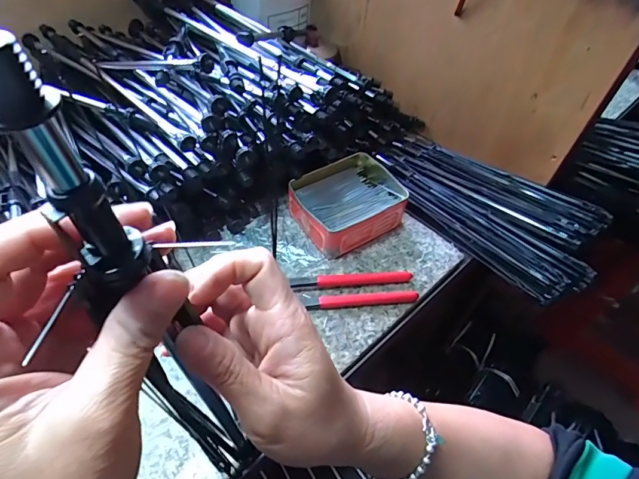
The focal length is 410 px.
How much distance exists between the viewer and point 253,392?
183mm

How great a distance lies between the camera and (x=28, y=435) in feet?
0.395

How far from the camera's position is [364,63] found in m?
0.682

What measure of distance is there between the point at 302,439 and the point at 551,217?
17.12 inches

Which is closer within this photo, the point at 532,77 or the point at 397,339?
the point at 532,77

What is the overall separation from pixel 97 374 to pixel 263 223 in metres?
0.383

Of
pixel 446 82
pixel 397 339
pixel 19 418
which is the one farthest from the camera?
pixel 397 339

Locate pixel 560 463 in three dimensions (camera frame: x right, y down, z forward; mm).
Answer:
(162, 150, 276)

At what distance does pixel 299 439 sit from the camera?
0.188 metres

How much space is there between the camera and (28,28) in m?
0.544

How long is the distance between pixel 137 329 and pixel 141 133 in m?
0.387

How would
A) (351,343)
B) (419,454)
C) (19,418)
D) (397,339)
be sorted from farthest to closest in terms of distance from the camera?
(397,339) → (351,343) → (419,454) → (19,418)

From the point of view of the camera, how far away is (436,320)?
1001 mm

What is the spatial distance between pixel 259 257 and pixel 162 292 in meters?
0.061

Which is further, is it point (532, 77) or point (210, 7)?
point (210, 7)

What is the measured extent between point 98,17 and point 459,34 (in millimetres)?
502

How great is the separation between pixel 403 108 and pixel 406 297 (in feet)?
1.189

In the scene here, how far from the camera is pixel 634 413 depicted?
121.5 centimetres

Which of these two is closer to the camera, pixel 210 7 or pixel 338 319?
pixel 338 319

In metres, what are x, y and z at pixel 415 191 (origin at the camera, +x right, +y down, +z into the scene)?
(0.129, -0.065, 0.555)

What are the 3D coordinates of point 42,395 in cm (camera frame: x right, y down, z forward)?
(-8.6, 4.9, 12.9)

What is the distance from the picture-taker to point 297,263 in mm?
473

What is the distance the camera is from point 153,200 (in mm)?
385
